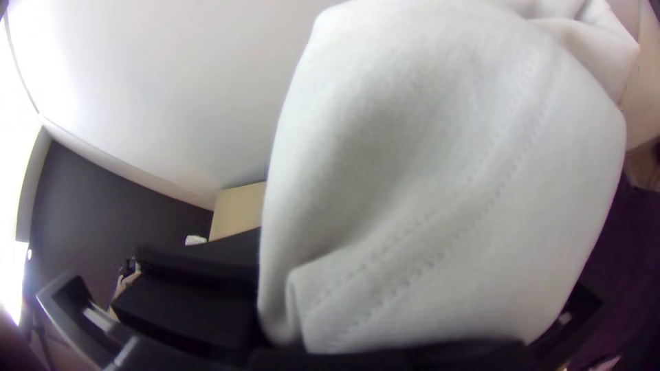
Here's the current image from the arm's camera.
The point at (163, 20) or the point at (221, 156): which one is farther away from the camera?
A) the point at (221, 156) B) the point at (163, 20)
A) the point at (221, 156)
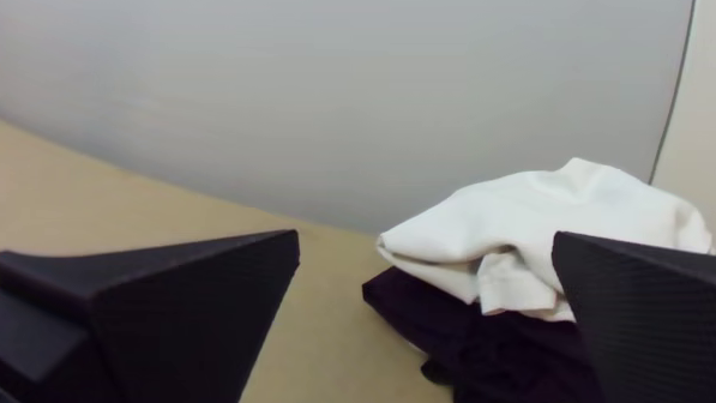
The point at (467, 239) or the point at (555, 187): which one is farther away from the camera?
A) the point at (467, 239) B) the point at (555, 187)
B) the point at (555, 187)
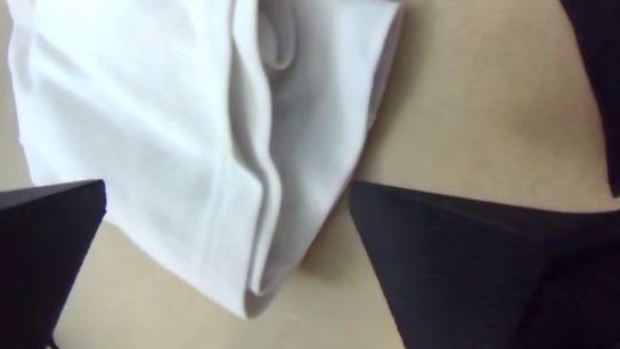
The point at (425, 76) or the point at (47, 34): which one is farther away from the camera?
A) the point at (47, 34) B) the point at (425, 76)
A) the point at (47, 34)
